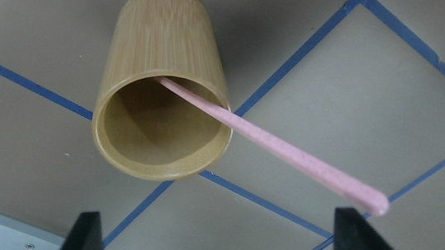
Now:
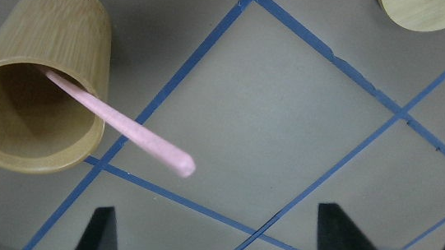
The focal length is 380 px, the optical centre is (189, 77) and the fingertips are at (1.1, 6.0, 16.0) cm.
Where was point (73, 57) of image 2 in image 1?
[206, 69]
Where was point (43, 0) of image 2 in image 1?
[158, 7]
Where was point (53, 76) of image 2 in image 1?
[170, 84]
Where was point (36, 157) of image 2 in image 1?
[158, 164]
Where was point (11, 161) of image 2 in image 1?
[136, 168]
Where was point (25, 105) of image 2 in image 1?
[137, 110]
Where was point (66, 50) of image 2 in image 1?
[198, 61]
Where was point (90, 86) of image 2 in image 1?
[225, 99]
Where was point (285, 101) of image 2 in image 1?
[381, 107]
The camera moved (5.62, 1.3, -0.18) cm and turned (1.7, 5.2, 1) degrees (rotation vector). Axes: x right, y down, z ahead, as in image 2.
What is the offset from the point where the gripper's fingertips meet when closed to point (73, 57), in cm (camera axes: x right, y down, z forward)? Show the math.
Same point in image 1: (206, 69)
Lens distortion: small
With the camera's turn undone = (206, 69) rotated by (-1.7, -5.2, -1) degrees = (171, 80)
Disparity in x = 171 - 73 = 98 px
Pixels from centre = 171 - 189 = -18 px
Depth = (focal length * move right - pixels from centre * move ahead) / disparity = (380 * 5.62 - (-18) * (-0.18)) / 98 = (2135.6 - 3.24) / 98 = 2132.36 / 98 = 21.8 cm
Right of the camera = (x - centre x) * depth / focal length = (73 - 189) * 21.8 / 380 = -6.7 cm
Down from the camera = (y - centre y) * depth / focal length = (57 - 77) * 21.8 / 380 = -1.1 cm
Offset = (right, down, depth) - fingertips = (-6.7, -1.1, 21.8) - (1.1, 6.0, 16.0) = (-7.8, -7.1, 5.8) cm
Between the fingers? no
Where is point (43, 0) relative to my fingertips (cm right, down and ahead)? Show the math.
Same point in image 1: (158, 7)
Lens distortion: small
With the camera's turn undone = (158, 7) rotated by (-1.7, -5.2, -1) degrees = (122, 19)
Disparity in x = 122 - 43 = 79 px
Pixels from centre = 122 - 189 = -67 px
Depth = (focal length * move right - pixels from centre * move ahead) / disparity = (380 * 5.62 - (-67) * (-0.18)) / 79 = (2135.6 - 12.06) / 79 = 2123.54 / 79 = 26.9 cm
Right of the camera = (x - centre x) * depth / focal length = (43 - 189) * 26.9 / 380 = -10.3 cm
Down from the camera = (y - centre y) * depth / focal length = (0 - 77) * 26.9 / 380 = -5.5 cm
Offset = (right, down, depth) - fingertips = (-10.3, -5.5, 26.9) - (1.1, 6.0, 16.0) = (-11.4, -11.5, 10.9) cm
Between the fingers? no
